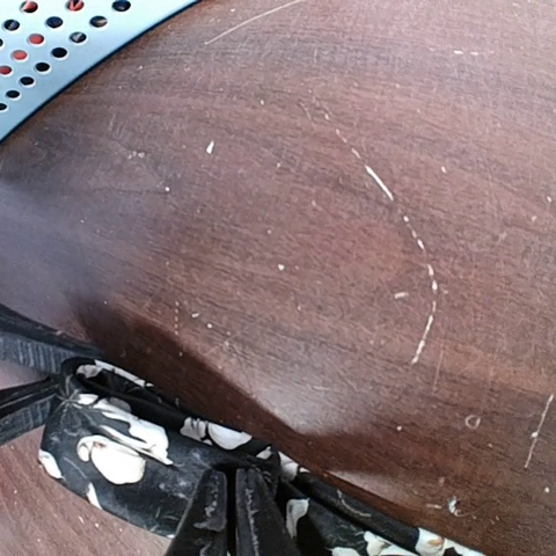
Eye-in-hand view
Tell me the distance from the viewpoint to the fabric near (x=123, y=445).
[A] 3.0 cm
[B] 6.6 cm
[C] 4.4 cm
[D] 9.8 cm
D
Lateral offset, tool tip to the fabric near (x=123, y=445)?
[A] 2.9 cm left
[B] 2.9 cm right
A
